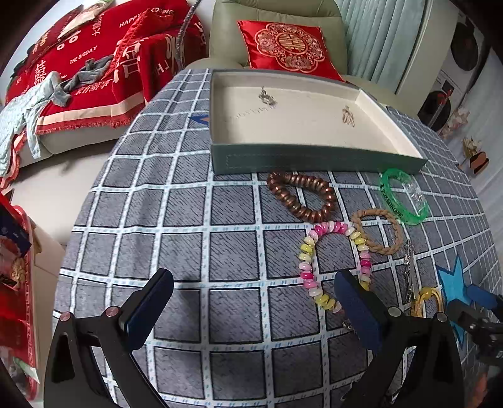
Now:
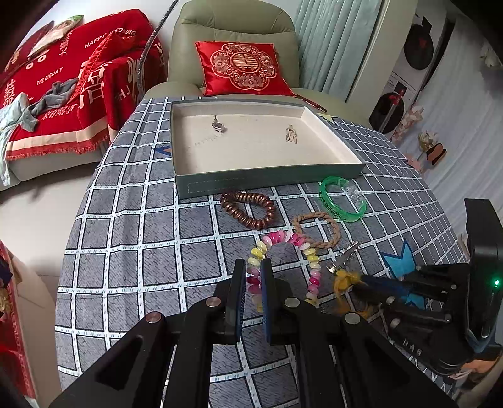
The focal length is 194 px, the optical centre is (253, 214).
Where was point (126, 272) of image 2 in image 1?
[137, 260]
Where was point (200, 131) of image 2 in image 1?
[244, 101]
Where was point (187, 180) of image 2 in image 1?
[226, 152]
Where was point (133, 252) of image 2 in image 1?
[149, 236]
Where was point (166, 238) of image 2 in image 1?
[193, 222]
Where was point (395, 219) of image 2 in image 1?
[450, 228]
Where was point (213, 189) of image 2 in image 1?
[259, 166]
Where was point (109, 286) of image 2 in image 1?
[116, 275]
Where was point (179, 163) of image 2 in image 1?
[217, 132]
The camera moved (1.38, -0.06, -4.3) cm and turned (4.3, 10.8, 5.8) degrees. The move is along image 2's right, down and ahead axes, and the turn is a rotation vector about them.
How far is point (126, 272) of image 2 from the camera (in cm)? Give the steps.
Same point in image 1: (137, 260)
Lens distortion: too large to triangulate
Depth ≈ 14.5 cm
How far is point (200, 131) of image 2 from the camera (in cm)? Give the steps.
Same point in image 1: (244, 101)
Lens distortion: too large to triangulate
Depth ≈ 28.8 cm
